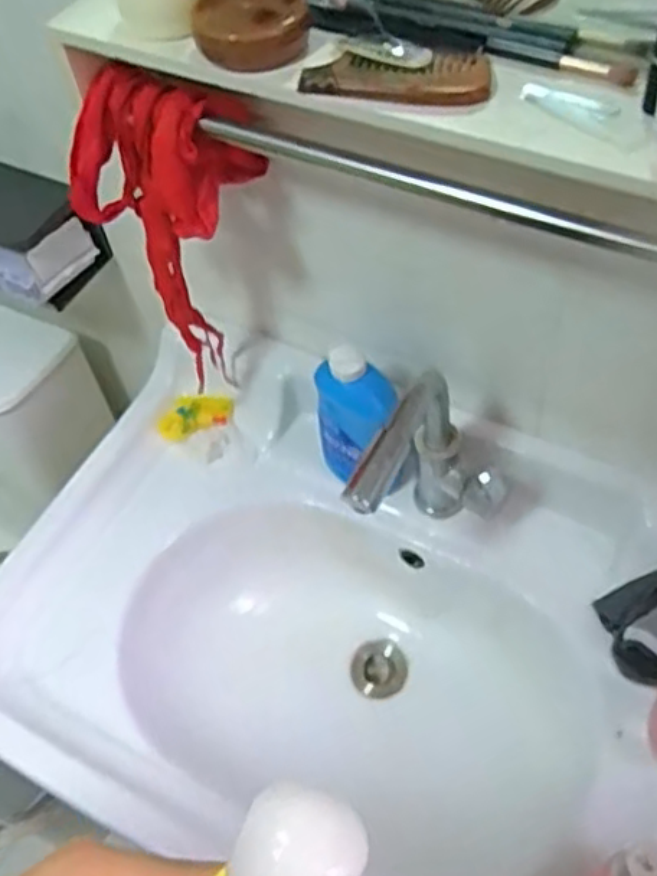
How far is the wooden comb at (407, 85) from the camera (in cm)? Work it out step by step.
Opposite edges: (298, 79), (493, 80)
Real size ≈ 12.1 cm
Size in pixels = √((493 − 298)² + (80 − 79)²) = 195 px
Focal length ≈ 860 px
Depth = focal length × real size ÷ size in pixels = 860 × 12.1 ÷ 195 = 53.4 cm
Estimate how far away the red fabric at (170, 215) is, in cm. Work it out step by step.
Opposite edges: (106, 63), (203, 389)
Real size ≈ 30.0 cm
Size in pixels = √((203 − 106)² + (389 − 63)²) = 340 px
Depth = focal length × real size ÷ size in pixels = 860 × 30.0 ÷ 340 = 75.9 cm
